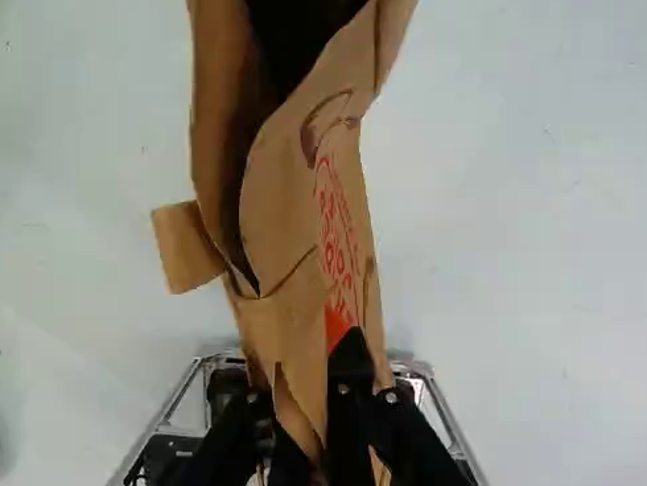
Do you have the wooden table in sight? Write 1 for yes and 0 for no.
0
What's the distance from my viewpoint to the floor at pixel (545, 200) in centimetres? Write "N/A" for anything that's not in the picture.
69.9 cm
